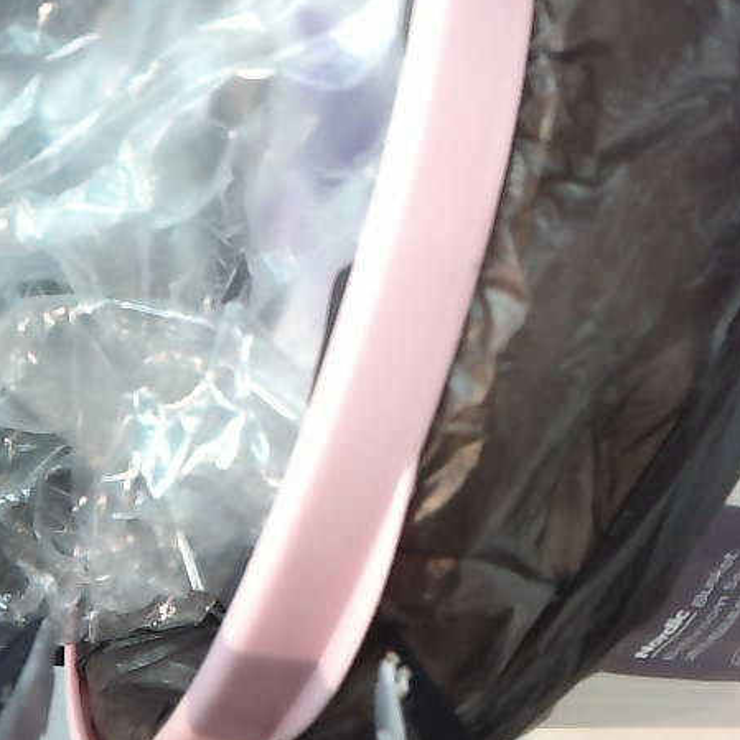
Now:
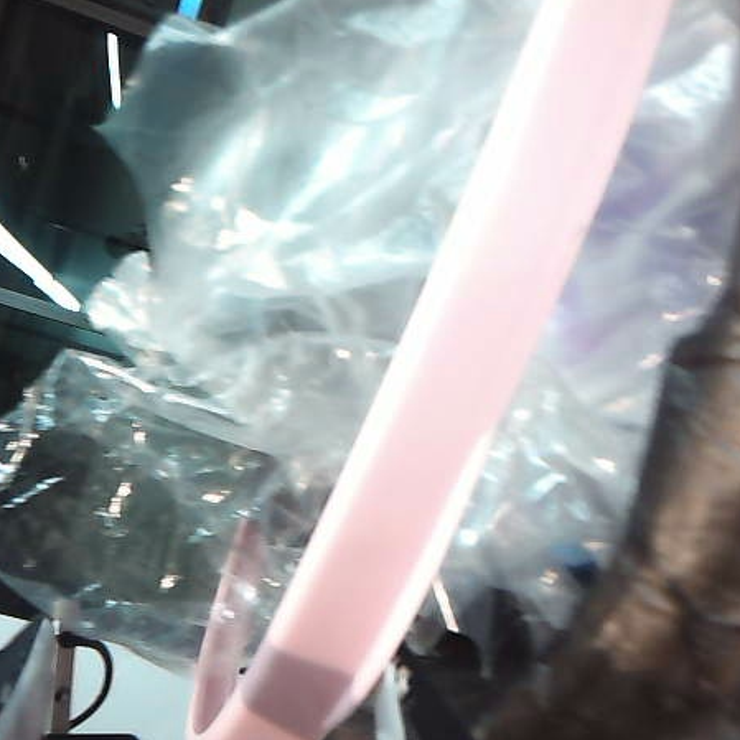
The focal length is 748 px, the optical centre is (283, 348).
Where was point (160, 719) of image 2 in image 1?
hidden
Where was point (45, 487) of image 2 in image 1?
out of view
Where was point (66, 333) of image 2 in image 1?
out of view
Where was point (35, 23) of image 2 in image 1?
out of view
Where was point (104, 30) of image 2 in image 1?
out of view
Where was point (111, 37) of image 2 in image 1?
out of view
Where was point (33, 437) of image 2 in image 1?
out of view
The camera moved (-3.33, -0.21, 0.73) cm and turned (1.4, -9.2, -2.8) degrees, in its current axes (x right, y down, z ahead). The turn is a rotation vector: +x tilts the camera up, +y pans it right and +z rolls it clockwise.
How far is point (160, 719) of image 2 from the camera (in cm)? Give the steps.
In image 1: hidden, so can't triangulate
Depth: about 92.7 cm
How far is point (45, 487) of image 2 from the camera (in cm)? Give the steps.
In image 1: out of view, so can't triangulate
Depth: about 18.5 cm
